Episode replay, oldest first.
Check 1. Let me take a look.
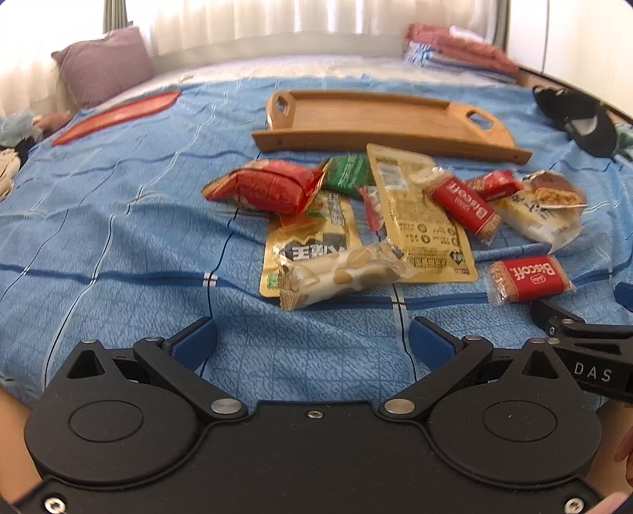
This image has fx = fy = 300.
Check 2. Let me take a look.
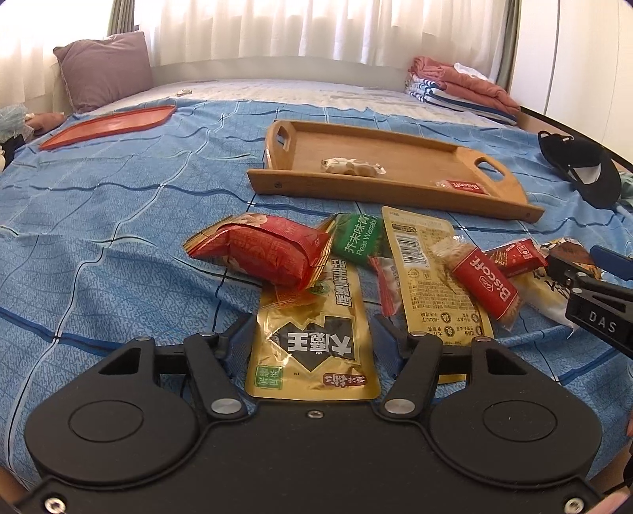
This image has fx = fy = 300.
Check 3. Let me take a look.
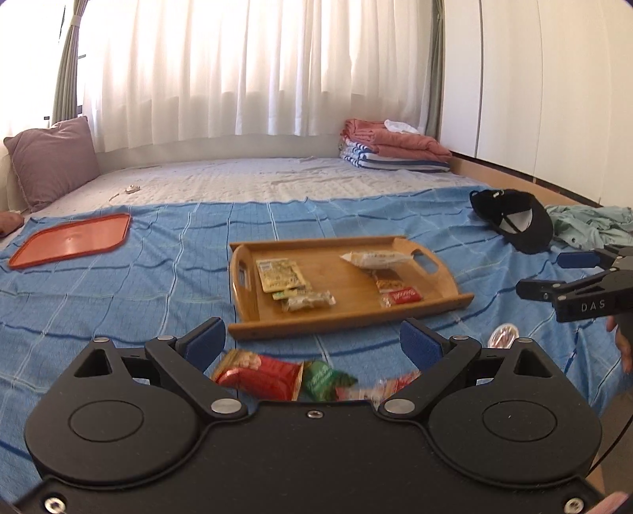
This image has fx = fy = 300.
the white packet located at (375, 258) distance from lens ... 46.7 centimeters
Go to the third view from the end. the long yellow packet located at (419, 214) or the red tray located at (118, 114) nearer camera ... the long yellow packet
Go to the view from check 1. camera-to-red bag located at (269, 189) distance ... 20.7 centimeters
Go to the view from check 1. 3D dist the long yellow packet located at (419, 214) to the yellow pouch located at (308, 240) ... 7.9 centimeters
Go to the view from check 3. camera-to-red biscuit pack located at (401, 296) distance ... 43.5 centimeters
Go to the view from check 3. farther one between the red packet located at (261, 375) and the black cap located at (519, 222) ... the black cap
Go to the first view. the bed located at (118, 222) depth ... 19.5 centimeters
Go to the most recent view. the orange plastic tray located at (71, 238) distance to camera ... 58.0 centimeters
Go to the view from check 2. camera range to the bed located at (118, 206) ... 24.6 centimeters
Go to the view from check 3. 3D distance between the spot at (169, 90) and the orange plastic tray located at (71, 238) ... 116.5 centimeters
